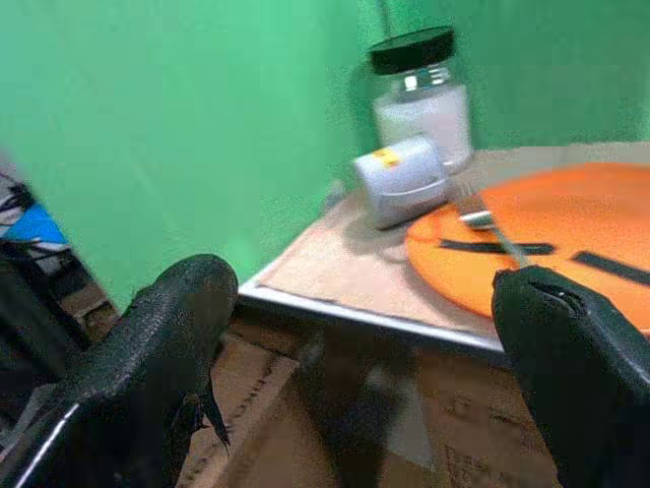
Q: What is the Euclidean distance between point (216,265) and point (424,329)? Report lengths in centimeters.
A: It's about 23.3 cm.
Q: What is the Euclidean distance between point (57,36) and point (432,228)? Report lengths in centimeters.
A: It's about 31.6 cm.
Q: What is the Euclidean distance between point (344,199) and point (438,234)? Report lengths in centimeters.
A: It's about 14.3 cm.
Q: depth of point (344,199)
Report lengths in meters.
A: That's 0.483 m.
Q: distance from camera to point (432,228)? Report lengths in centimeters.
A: About 38.0 cm from the camera.
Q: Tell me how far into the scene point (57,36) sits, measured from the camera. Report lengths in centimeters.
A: Maybe 26.1 cm.
